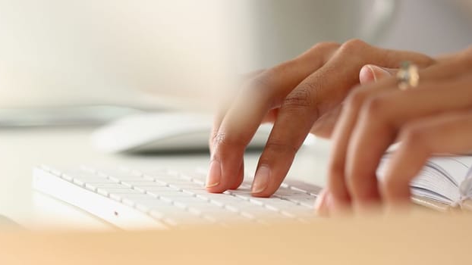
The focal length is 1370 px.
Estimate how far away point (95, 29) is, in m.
1.209
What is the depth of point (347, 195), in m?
0.685
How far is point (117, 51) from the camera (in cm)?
122.1
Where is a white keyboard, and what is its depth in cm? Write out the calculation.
Position in the image: (171, 197)
Opposite edges: (35, 188), (313, 209)
Size in the image = √((313 − 35)² + (209 − 188)²) = 279 px
True size ≈ 17.0 cm
Distance from the camera = focal length × true size / size in the image = 1370 × 17.0 / 279 = 83.5 cm
